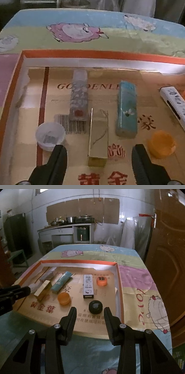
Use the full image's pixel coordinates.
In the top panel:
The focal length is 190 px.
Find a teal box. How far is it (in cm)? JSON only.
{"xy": [127, 108], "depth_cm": 22.4}
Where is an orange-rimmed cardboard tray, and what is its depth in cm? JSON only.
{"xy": [4, 113], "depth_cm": 17.8}
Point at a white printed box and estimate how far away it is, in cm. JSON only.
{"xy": [181, 110], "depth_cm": 23.5}
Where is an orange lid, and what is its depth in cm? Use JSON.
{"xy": [162, 145], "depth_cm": 19.6}
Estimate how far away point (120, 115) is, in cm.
21.5
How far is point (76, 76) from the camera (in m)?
0.244
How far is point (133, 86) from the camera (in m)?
0.254
